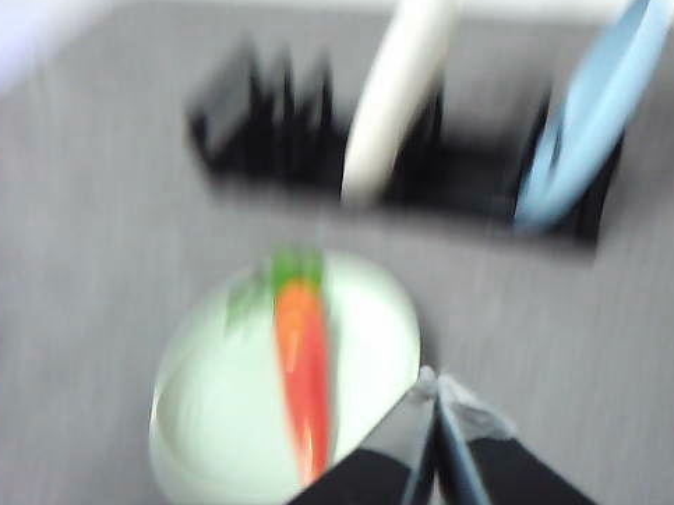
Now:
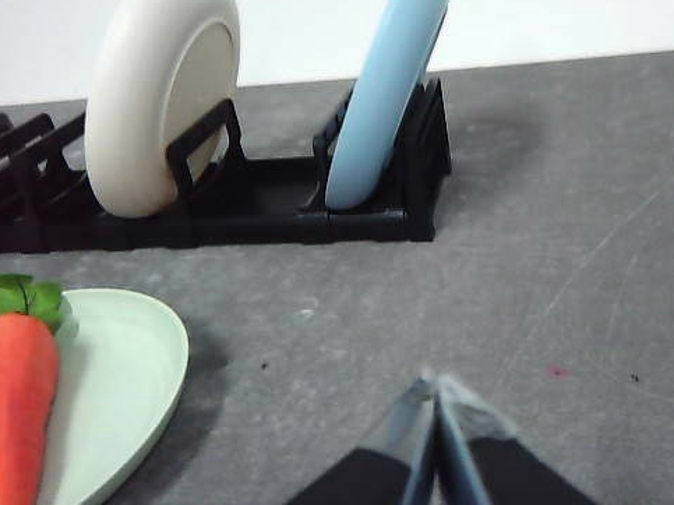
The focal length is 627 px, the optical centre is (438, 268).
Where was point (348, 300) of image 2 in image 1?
[524, 308]
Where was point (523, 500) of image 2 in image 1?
on the gripper
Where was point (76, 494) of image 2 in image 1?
[349, 440]
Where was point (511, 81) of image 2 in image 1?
out of view
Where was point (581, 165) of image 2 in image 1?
out of view
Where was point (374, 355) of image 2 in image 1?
[544, 367]
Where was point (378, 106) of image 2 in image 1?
[576, 176]
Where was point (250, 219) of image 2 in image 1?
[448, 213]
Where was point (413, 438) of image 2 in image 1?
on the gripper
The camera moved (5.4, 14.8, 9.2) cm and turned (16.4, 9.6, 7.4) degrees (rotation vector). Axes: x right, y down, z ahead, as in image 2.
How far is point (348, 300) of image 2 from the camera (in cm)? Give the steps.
Same point in image 1: (524, 308)
Lens distortion: small
Without the rotation = (524, 308) rotated by (-16.4, -9.6, -7.4) degrees = (437, 490)
Disparity in y = 490 - 300 = 190 px
Pixels from centre = 490 - 268 = 222 px
Depth = (focal length * move down - pixels from centre * move ahead) / disparity = (627 * 14.8 - 222 * 9.2) / 190 = (9279.6 - 2042.4) / 190 = 7237.2 / 190 = 38.1 cm
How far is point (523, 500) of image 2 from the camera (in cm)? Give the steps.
Same point in image 1: it moves with the camera, so can't triangulate
Depth by eye ≈ 8.2 cm
